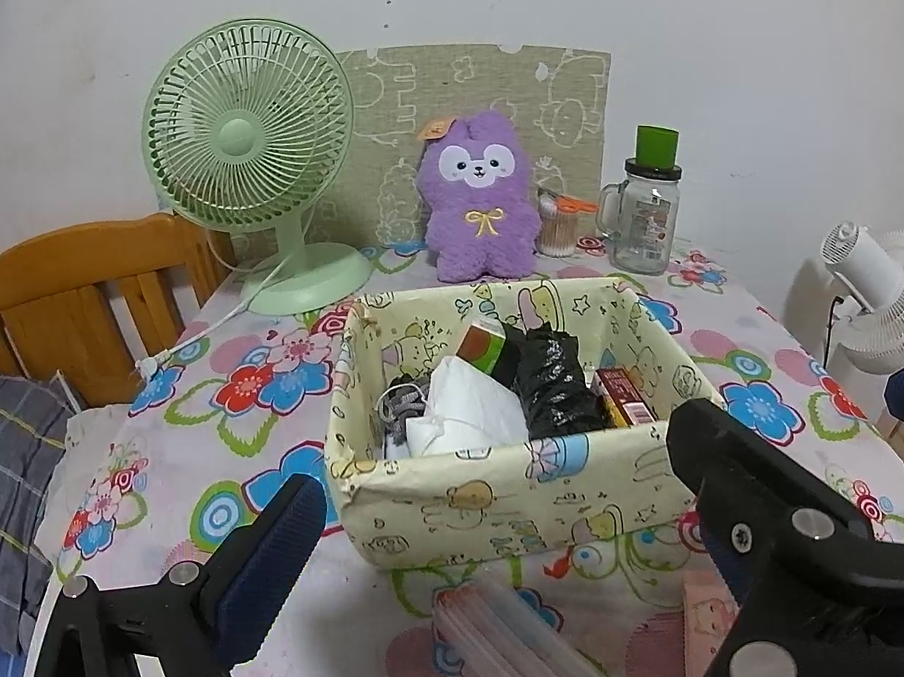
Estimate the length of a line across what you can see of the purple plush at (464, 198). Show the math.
Actual span ≈ 13.4 cm
Edge pixels: (426, 205), (534, 188)
Span in the image = sqrt((534 - 426)^2 + (205 - 188)^2) = 109 px
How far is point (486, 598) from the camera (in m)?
0.22
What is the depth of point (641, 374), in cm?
28.8
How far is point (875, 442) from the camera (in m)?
0.31
